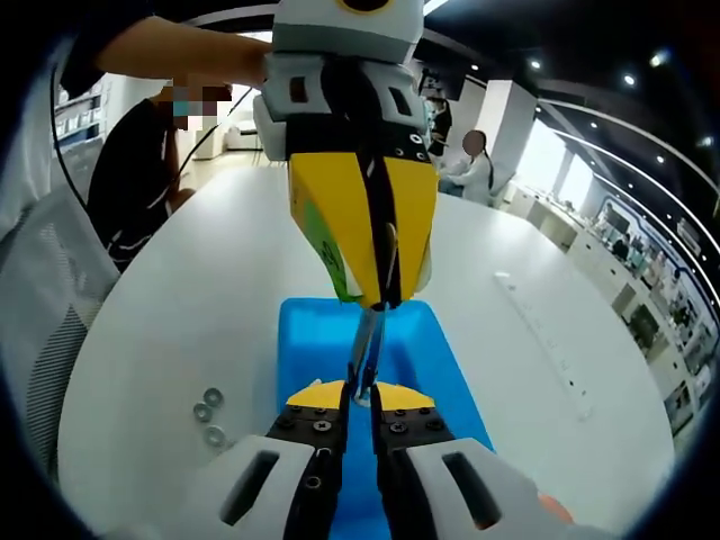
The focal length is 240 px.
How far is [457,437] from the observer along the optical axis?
130mm

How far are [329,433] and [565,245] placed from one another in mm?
3303

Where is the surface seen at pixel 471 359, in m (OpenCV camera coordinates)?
(0.117, 0.089, 0.224)

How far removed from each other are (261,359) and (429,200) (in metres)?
0.176

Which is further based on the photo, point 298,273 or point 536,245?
point 536,245

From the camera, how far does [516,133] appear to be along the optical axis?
9.430 feet

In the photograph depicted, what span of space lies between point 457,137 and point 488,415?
174.04 inches

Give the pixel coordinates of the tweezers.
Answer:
[370,341]

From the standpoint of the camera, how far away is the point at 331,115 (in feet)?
0.237

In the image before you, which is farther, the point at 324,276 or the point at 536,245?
the point at 536,245

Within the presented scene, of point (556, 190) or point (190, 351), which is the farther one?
point (556, 190)

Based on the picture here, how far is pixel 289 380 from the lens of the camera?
0.166m

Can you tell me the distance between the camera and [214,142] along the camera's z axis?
2.764 m

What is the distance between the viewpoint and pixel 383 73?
0.091 metres

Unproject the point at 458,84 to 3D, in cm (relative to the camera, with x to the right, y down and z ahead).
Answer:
(67.7, -134.5, 117.6)

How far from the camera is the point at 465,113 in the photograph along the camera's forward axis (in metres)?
3.185

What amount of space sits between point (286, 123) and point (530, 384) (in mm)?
316

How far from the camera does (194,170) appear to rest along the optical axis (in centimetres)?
246.3
